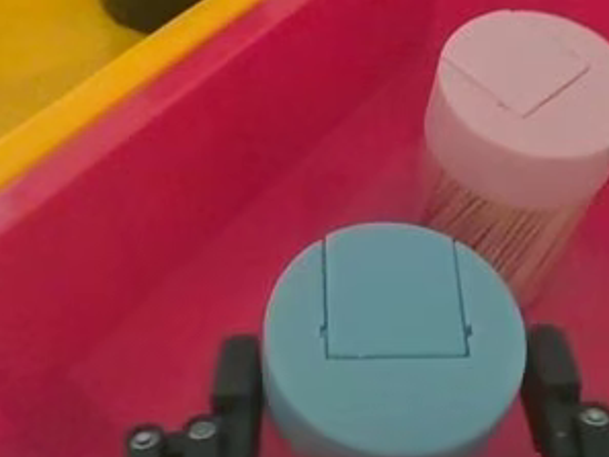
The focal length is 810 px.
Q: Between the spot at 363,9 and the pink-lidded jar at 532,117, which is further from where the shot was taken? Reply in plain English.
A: Of the pink-lidded jar at 532,117 and the spot at 363,9, the more remote from the camera is the spot at 363,9.
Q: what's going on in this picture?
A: a gripper is around a container with a blue lid, next to a pink-lidded container of thin wooden sticks, on a red surface.
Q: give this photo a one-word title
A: toothpicks
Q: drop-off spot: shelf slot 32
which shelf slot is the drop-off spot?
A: the drop-off spot is shelf slot 32.
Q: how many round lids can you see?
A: two lids
